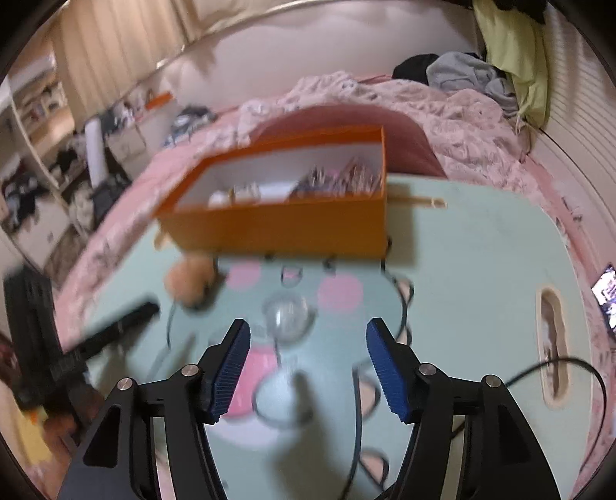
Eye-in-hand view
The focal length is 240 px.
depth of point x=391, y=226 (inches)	8
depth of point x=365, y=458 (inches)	4
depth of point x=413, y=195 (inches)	9
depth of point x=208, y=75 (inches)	40
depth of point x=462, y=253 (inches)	7
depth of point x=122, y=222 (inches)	16
